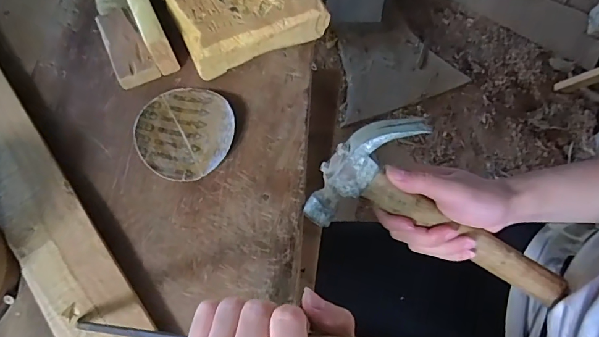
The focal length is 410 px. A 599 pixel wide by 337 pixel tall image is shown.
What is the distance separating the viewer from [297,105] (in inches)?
15.70

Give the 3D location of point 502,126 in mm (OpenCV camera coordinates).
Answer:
(581, -119, 1185)

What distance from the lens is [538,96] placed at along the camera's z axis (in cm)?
122.1

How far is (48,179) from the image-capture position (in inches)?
13.96

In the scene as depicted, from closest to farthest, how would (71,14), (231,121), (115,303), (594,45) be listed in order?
(115,303)
(231,121)
(71,14)
(594,45)

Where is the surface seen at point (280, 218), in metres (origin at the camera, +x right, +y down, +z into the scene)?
(-0.016, 0.043, 0.358)

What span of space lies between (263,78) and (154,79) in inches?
4.21

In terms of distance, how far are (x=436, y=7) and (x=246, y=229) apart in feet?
4.056

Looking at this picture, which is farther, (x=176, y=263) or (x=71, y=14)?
(x=71, y=14)

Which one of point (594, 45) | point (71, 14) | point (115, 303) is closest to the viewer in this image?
point (115, 303)

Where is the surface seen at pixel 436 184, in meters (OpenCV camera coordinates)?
(0.112, 0.013, 0.338)

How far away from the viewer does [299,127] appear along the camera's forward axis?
390 millimetres

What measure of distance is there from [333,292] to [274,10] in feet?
1.148

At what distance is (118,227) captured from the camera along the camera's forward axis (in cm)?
35.3

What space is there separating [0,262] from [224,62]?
24.4cm

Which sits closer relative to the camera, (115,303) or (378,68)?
(115,303)

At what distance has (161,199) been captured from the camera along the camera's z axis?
36.3 cm

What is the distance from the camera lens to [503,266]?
393mm

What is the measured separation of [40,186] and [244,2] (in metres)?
0.244

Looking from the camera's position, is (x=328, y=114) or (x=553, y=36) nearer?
(x=328, y=114)

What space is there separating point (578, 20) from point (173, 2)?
4.285 ft

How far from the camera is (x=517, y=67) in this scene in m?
1.252

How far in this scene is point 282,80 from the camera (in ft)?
1.341
